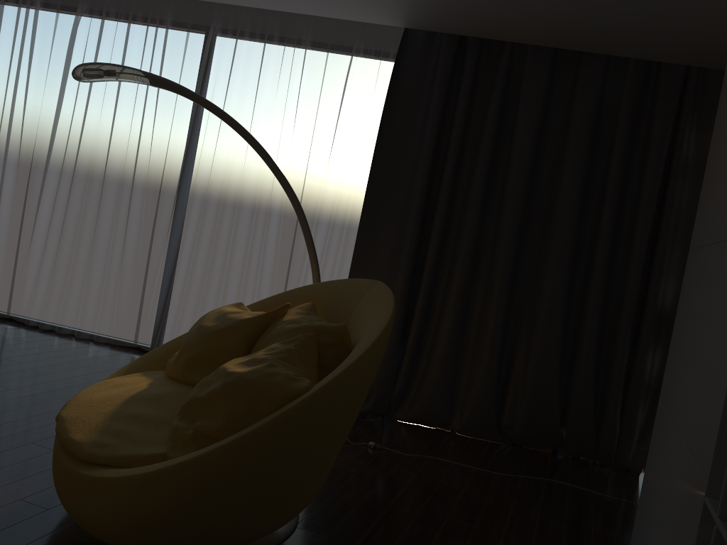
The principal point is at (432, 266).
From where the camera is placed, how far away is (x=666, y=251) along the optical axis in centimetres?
375

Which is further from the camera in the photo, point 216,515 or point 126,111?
point 126,111

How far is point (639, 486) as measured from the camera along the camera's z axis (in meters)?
3.78

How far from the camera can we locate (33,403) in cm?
327

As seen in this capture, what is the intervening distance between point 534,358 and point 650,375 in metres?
0.72

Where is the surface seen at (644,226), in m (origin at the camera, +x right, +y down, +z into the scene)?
(1.28, -0.24, 3.75)

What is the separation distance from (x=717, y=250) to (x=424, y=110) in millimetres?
2330

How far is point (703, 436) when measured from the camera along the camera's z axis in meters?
1.85

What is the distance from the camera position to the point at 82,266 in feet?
15.7

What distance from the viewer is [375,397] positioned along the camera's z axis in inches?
159

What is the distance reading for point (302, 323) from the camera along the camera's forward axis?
7.96 ft

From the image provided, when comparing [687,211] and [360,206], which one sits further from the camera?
[360,206]

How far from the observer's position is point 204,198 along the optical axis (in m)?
4.66

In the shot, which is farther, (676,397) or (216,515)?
(676,397)

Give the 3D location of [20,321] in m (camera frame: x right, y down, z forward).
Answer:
(-3.20, 0.43, 4.85)

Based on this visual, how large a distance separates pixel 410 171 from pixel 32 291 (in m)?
3.18

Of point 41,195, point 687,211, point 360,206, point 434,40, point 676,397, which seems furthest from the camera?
point 41,195

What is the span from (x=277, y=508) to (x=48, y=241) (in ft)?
12.7

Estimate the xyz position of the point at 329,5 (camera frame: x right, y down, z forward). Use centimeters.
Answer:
(-61, -156, 374)

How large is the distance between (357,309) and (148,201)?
9.21ft

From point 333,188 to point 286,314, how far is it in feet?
6.58

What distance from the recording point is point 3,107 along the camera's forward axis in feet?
15.9

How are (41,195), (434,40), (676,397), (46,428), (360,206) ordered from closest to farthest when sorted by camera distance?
(676,397), (46,428), (434,40), (360,206), (41,195)
